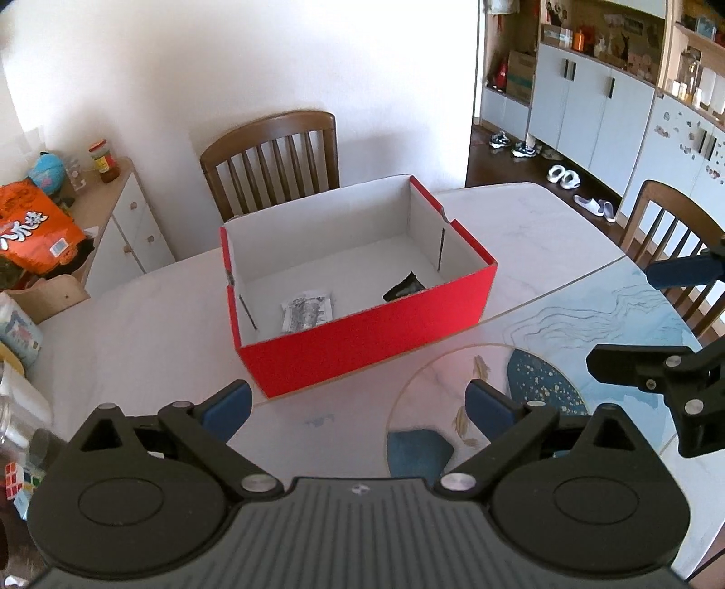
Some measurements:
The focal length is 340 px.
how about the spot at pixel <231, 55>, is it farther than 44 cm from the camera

yes

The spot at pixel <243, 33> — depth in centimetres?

71.8

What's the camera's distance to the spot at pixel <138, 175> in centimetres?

90.1

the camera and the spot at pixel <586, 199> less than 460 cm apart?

yes

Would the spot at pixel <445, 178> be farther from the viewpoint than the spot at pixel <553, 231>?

yes

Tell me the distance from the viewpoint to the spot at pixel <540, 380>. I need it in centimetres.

35.7

